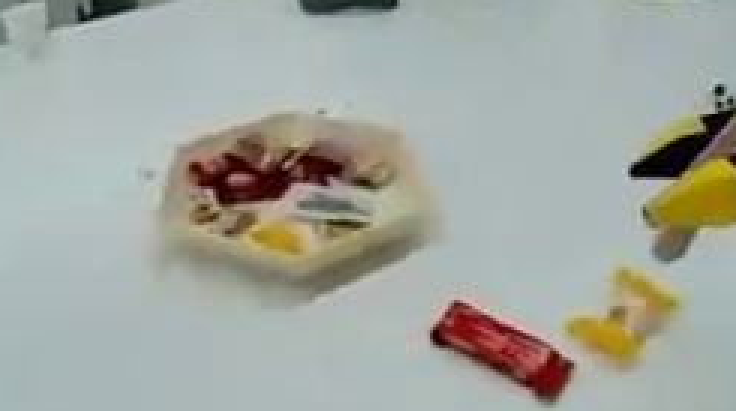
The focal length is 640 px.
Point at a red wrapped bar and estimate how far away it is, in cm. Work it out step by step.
Position in the image: (497, 352)
Edge pixels: (442, 318), (568, 383)
Size in the image = √((568 - 442)² + (383 - 318)²) = 142 px
Real size ≈ 8.4 cm
Depth = focal length × real size / size in the image = 640 × 8.4 / 142 = 37.9 cm
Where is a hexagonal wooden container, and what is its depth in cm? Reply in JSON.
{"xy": [295, 193], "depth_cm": 47.6}
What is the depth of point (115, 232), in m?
0.453
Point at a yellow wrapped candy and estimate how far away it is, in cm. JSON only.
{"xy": [620, 316], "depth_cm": 38.0}
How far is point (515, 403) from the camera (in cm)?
33.8
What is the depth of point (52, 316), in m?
0.367
